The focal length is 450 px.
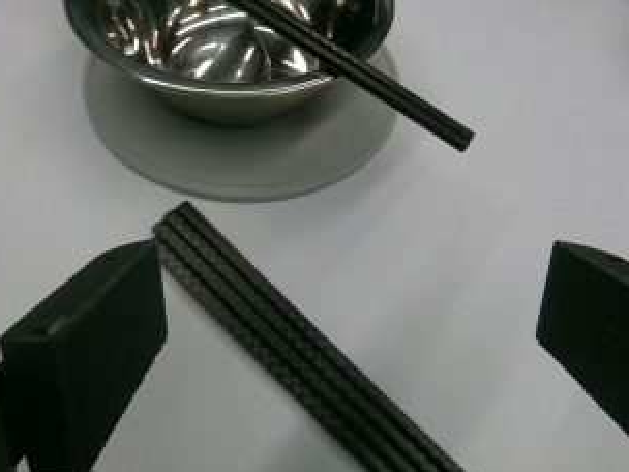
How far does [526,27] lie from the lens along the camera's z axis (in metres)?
0.282

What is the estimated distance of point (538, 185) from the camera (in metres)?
0.217

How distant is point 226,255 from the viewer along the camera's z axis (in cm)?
17.6

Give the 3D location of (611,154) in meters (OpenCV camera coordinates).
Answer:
(0.155, -0.043, 0.233)

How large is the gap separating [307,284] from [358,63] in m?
0.086

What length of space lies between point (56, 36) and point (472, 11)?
247 millimetres

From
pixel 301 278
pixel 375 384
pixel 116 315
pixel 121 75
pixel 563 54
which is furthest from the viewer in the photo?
pixel 563 54

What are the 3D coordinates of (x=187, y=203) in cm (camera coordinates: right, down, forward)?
(-5.3, -1.3, 18.5)

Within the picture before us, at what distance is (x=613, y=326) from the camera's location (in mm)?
76

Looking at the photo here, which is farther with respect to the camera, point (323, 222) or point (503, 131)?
point (503, 131)

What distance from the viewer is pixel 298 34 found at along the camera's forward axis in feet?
0.557

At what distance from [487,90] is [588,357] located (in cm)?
20.1

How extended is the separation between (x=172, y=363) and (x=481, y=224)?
141 millimetres

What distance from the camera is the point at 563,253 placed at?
87mm

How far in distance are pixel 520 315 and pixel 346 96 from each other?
13.0 cm

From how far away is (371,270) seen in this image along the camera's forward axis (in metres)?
0.184

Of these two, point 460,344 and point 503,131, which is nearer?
point 460,344

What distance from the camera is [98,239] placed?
0.179 meters

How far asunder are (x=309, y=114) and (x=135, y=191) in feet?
0.287

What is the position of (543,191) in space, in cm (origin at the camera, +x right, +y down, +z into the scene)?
(11.0, -2.1, 21.6)

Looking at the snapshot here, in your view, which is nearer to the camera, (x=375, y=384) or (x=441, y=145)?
(x=375, y=384)

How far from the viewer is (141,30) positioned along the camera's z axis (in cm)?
21.0

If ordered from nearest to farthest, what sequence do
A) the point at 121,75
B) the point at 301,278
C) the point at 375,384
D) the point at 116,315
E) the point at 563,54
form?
the point at 116,315 < the point at 375,384 < the point at 301,278 < the point at 121,75 < the point at 563,54
